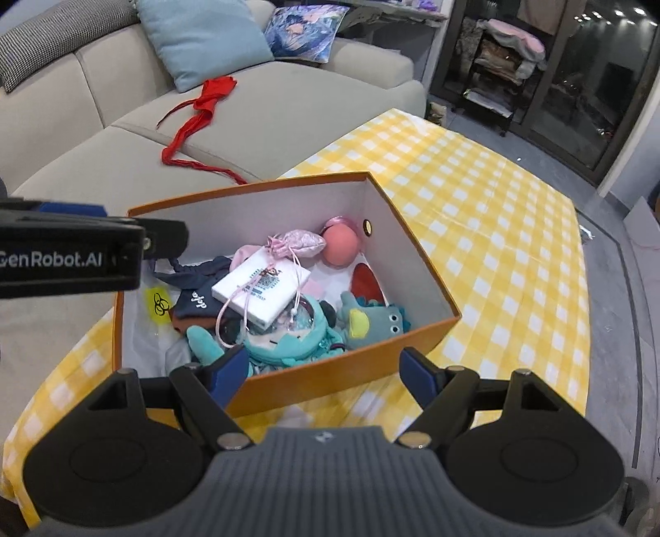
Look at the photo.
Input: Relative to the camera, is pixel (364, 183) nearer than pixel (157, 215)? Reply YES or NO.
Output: NO
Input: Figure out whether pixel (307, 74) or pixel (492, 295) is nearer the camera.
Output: pixel (492, 295)
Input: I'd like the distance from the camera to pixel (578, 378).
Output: approx. 33.4 cm
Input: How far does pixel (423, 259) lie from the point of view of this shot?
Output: approx. 28.7 cm
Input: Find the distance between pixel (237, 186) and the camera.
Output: approx. 30.8 cm
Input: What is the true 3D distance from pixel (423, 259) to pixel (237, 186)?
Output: approx. 20.4 cm
